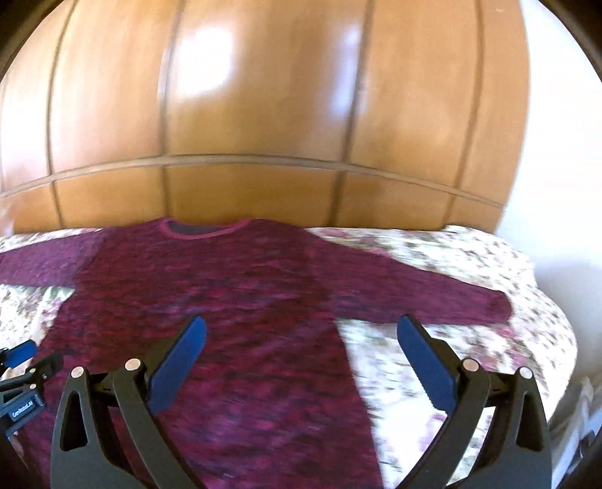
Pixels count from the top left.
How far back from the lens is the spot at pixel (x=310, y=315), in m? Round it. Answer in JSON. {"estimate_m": 0.27}
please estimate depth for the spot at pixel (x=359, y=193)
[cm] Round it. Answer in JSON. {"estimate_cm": 49}
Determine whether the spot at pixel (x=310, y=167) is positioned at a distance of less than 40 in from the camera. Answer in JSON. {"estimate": true}
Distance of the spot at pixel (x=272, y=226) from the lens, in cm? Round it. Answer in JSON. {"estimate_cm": 41}
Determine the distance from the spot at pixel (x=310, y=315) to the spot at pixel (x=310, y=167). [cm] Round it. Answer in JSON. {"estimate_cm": 30}
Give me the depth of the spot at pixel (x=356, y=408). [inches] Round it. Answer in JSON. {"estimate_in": 7}
